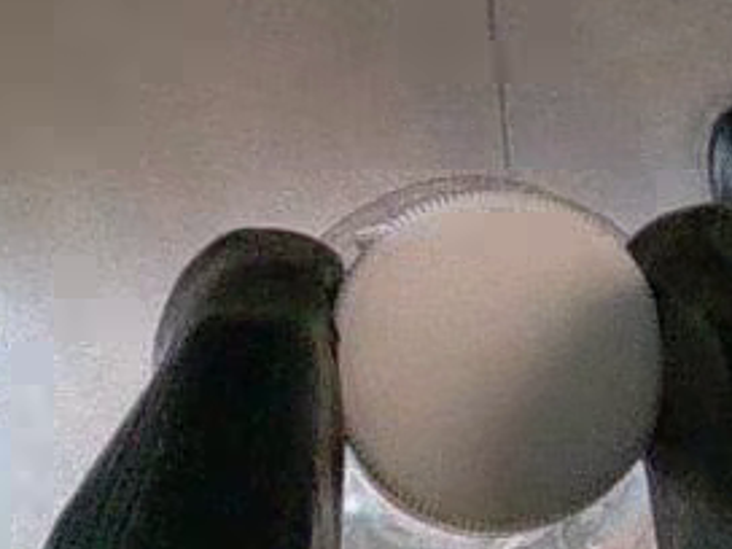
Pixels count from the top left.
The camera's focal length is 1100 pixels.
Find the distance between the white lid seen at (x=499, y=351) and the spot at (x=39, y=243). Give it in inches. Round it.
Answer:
about 27 in
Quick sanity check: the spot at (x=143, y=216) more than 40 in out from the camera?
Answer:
nope
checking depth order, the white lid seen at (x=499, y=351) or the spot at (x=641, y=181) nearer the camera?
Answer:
the white lid seen at (x=499, y=351)
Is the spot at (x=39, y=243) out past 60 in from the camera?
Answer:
nope
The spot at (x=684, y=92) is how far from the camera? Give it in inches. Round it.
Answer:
about 23 in
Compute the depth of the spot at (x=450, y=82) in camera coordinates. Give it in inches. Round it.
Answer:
about 25 in
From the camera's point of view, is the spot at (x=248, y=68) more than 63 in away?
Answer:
nope
